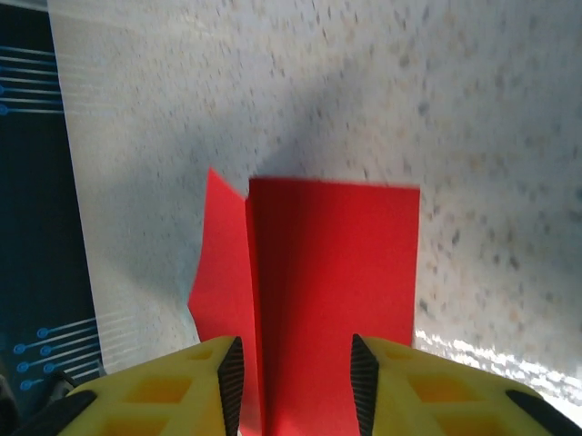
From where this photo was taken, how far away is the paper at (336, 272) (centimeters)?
about 15.7 cm
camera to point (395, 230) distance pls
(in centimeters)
about 13.1 cm
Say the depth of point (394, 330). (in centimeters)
about 13.7 cm
